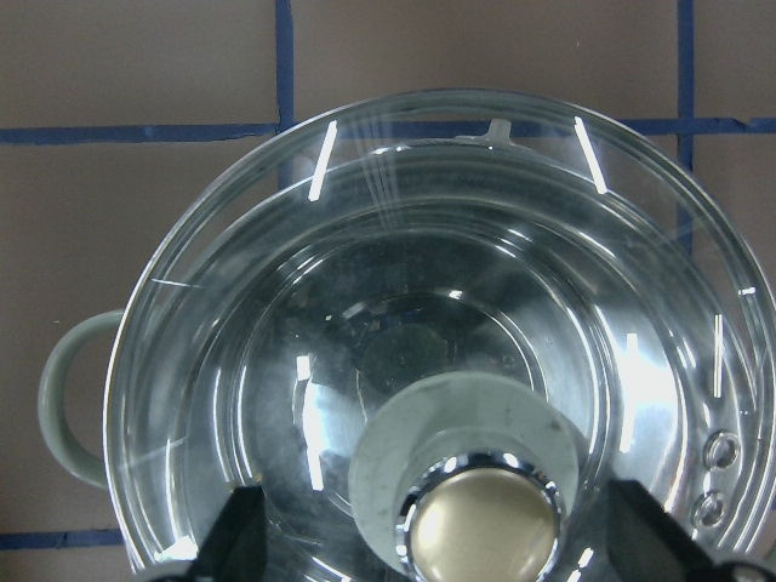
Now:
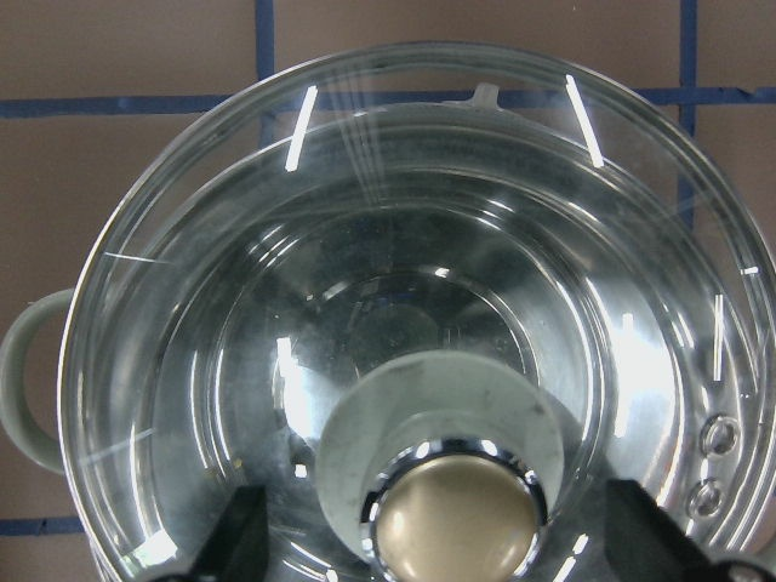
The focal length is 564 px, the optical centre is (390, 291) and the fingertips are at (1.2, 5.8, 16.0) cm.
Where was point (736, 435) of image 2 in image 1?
[737, 450]
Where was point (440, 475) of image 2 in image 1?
[469, 487]
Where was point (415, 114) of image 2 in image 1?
[432, 151]
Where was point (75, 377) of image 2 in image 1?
[120, 394]
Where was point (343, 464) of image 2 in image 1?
[375, 477]
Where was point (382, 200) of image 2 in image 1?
[398, 227]
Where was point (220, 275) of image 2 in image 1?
[250, 298]
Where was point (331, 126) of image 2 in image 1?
[354, 164]
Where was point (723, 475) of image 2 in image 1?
[725, 488]
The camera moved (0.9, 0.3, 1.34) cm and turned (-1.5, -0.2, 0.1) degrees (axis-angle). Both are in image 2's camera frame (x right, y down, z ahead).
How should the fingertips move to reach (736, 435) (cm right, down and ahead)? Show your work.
Same point in image 1: (737, 450)
Lens distortion: small
With the camera's turn undone = (737, 450) rotated by (1.5, 0.2, -0.1) degrees = (738, 434)
Parallax in x = 738 - 736 = 2 px, too small to triangulate
Depth ≈ 19.8 cm
Right of the camera = (x - centre x) * depth / focal length = (736 - 390) * 19.8 / 564 = 12.1 cm
Down from the camera = (y - centre y) * depth / focal length = (435 - 291) * 19.8 / 564 = 5.1 cm
Offset = (right, down, depth) - fingertips = (12.1, 5.1, 19.8) - (1.2, 5.8, 16.0) = (10.9, -0.7, 3.8) cm
If I closed now, would that point be between the fingertips? no
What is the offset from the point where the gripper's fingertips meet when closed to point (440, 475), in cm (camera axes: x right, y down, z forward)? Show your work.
Same point in image 1: (469, 487)
Lens distortion: small
With the camera's turn undone = (469, 487) rotated by (1.5, 0.2, -0.1) degrees = (471, 471)
Parallax in x = 471 - 440 = 31 px
Pixels from centre = 471 - 390 = 81 px
Depth = (focal length * move right - pixels from centre * move ahead) / parallax = (564 * 0.9 - 81 * 1.34) / 31 = (507.6 - 108.54) / 31 = 399.06 / 31 = 12.9 cm
Right of the camera = (x - centre x) * depth / focal length = (440 - 390) * 12.9 / 564 = 1.1 cm
Down from the camera = (y - centre y) * depth / focal length = (475 - 291) * 12.9 / 564 = 4.2 cm
Offset = (right, down, depth) - fingertips = (1.1, 4.2, 12.9) - (1.2, 5.8, 16.0) = (-0.1, -1.6, -3.1) cm
If I closed now, would that point be between the fingertips? no
